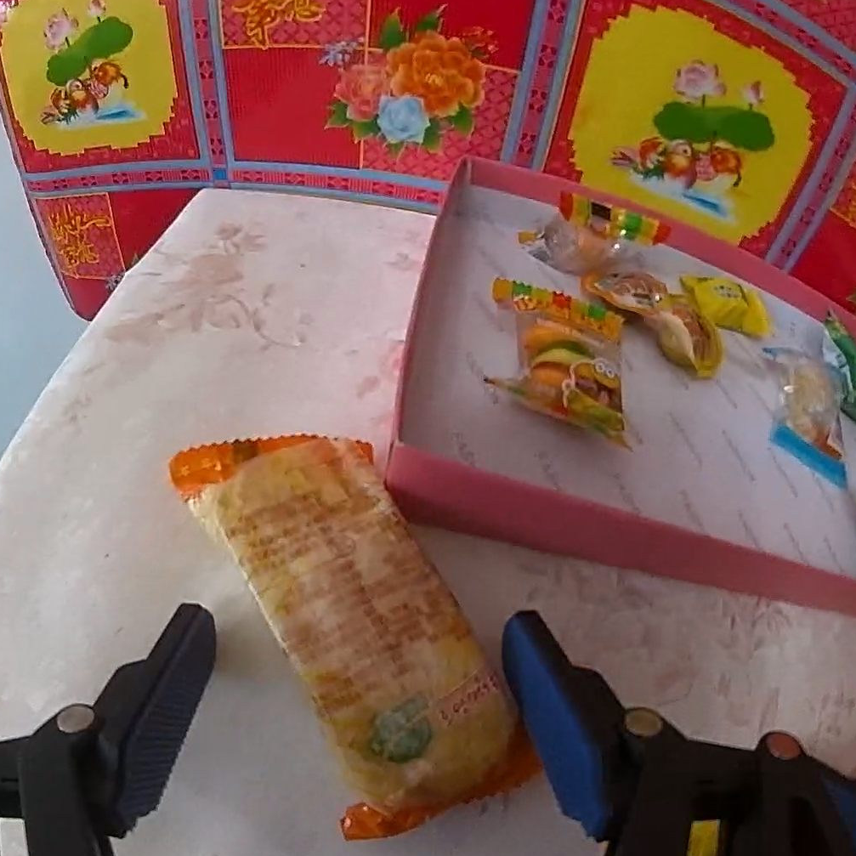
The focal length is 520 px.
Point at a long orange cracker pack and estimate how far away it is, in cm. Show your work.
Location: (356, 623)
Edges: (283, 651), (440, 574)
Size in pixels = √((440 − 283)² + (651 − 574)²) = 175 px
Physical size ≈ 3.7 cm
Depth = focal length × physical size ÷ size in pixels = 520 × 3.7 ÷ 175 = 11.0 cm
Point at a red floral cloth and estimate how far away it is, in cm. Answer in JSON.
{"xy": [462, 45], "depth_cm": 15.3}
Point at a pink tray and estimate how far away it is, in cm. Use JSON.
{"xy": [632, 534], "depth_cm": 11.3}
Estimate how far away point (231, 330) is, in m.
0.174
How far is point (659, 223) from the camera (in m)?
0.167
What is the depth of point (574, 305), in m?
0.163
